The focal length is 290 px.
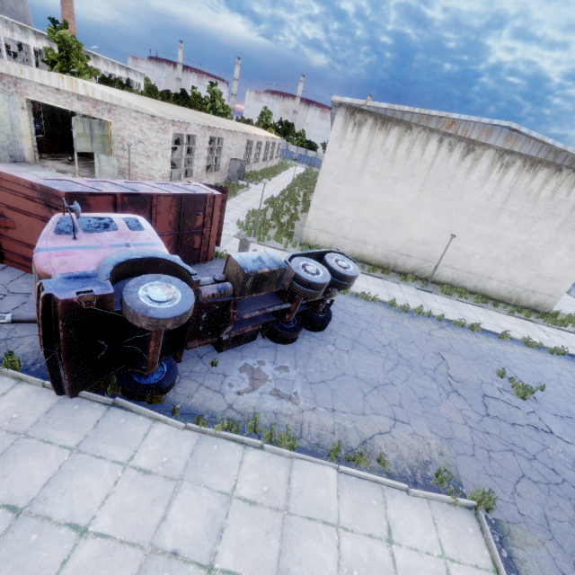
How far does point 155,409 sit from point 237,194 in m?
23.2

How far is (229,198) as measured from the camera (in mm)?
24469

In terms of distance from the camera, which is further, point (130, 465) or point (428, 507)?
point (428, 507)

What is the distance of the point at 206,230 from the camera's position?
1219 cm

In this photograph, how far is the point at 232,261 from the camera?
23.2ft

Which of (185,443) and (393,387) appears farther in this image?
(393,387)

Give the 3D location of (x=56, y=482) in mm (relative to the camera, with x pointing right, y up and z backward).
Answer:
(-3847, -3250, -4781)

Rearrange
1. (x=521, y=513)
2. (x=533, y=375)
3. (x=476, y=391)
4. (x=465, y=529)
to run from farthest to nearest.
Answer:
(x=533, y=375) > (x=476, y=391) > (x=521, y=513) > (x=465, y=529)

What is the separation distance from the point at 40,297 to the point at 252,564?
5.32 meters

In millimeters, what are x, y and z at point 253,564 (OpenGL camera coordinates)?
(-527, -4335, -4496)

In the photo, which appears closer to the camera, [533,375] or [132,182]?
[132,182]

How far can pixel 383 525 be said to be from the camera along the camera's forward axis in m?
5.44

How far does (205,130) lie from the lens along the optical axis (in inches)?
901

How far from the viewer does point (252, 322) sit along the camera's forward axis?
28.5 feet

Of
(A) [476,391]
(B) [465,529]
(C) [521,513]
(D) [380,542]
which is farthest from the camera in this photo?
(A) [476,391]

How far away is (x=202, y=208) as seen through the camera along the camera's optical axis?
37.9ft

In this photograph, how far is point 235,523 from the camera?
4.90m

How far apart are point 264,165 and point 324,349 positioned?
46103 mm

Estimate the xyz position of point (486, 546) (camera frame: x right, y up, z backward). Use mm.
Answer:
(3842, -5004, -5551)

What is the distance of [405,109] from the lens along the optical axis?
14078 mm

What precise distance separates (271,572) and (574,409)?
39.1 feet

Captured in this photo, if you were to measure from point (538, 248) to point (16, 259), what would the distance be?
24343 mm

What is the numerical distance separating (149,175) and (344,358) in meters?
17.4
